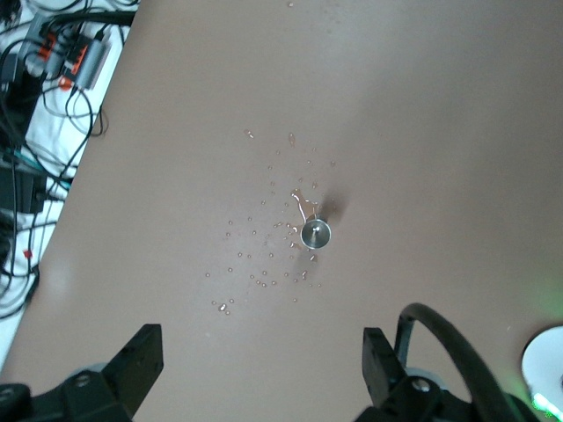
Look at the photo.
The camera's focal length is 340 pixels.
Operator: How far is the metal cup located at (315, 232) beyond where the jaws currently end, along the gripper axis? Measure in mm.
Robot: Around 400 millimetres forward.
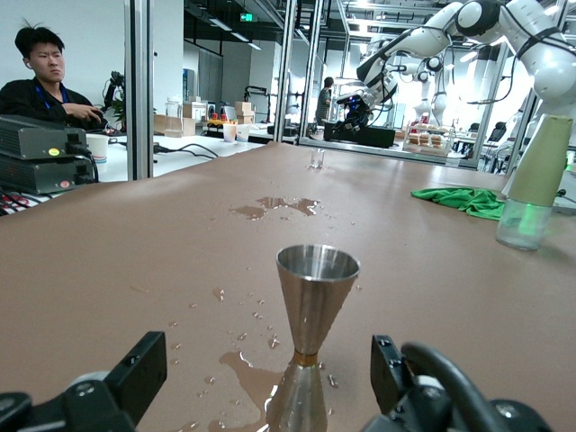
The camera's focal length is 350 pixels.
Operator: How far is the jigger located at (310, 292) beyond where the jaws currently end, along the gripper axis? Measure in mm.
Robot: Around 15 millimetres forward.
